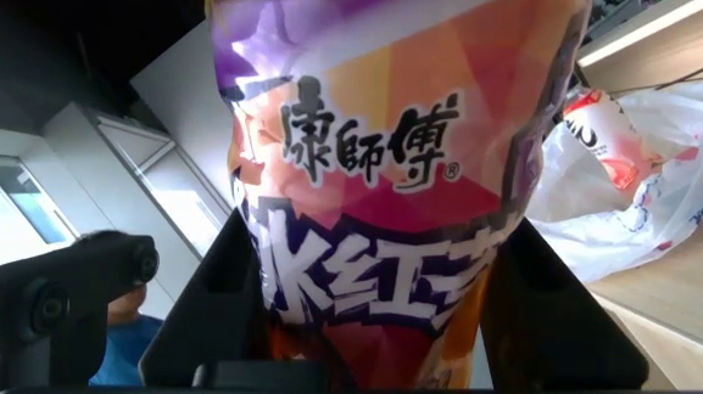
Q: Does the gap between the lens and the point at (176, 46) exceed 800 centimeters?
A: no
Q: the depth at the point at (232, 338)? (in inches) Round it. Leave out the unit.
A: 3
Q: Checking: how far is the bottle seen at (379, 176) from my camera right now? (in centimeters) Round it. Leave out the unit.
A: 6
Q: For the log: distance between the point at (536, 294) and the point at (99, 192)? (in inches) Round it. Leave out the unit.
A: 112
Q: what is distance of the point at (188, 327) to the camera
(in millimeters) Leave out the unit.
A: 72
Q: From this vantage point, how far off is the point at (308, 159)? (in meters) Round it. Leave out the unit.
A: 0.06
